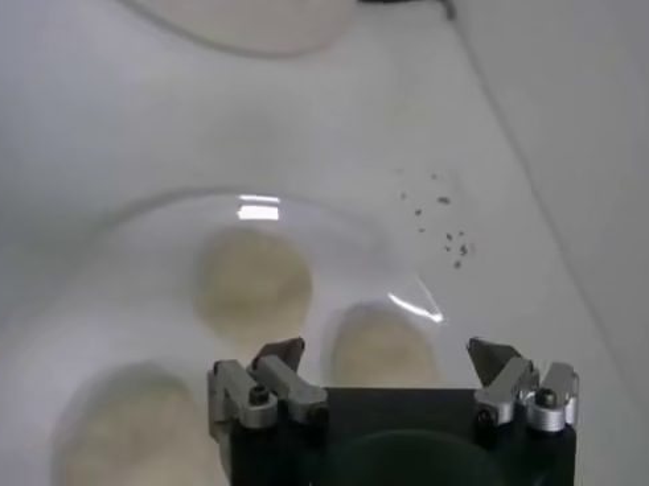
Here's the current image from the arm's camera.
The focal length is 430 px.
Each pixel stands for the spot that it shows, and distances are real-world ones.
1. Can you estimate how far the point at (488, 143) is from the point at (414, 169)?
About 4.5 inches apart.
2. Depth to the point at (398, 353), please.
Close to 13.6 inches.
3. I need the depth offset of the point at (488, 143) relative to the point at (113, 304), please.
by 7.3 inches
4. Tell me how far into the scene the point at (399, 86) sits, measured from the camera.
About 17.9 inches from the camera.
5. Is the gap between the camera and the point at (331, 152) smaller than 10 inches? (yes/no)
No.
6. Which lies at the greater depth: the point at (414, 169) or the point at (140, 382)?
That would be the point at (414, 169).
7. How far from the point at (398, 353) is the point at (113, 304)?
Roughly 8.2 inches.
